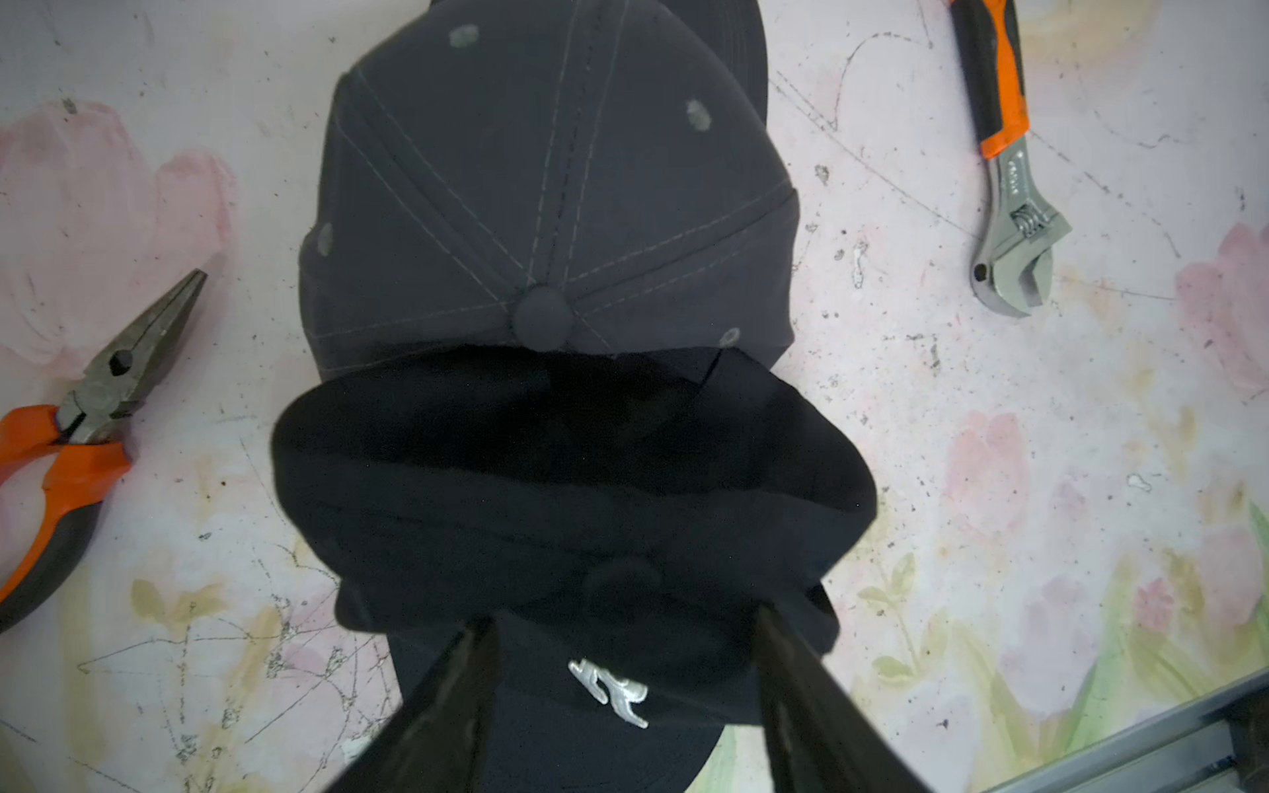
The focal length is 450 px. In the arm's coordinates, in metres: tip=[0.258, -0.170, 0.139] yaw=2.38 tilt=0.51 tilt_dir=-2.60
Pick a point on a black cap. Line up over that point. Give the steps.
Black cap: pixel (557, 199)
Where the gripper would land: (588, 501)
Error right in the picture ≈ -0.014 m
Error up in the picture ≈ 0.093 m
Picture right, in the arm's axes = (cos(yaw), sin(yaw)) = (cos(2.38), sin(2.38)) = (-0.724, 0.690)
Picture up, in the arm's axes = (-sin(yaw), cos(yaw)) = (-0.690, -0.724)
Move = error right × picture right + error up × picture up = -0.014 × (-0.724, 0.690) + 0.093 × (-0.690, -0.724) = (-0.054, -0.077) m
New position = tip + move = (0.258, -0.170) + (-0.054, -0.077) = (0.204, -0.247) m
Distance to move = √((-0.054)² + (-0.077)²) = 0.094 m
Already lined up (within 0.02 m)? 0.094 ≥ 0.02, so no
